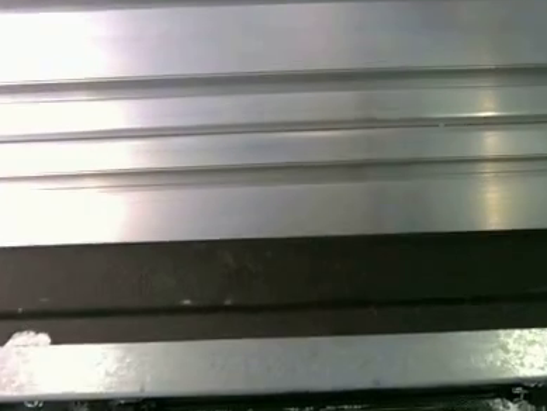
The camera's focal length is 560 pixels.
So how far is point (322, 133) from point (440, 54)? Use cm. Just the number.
6.2

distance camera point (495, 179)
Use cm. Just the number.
25.0

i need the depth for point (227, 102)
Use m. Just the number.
0.253

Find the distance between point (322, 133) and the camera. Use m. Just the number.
0.253

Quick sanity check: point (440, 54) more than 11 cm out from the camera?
Yes.

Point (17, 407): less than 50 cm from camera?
Yes.

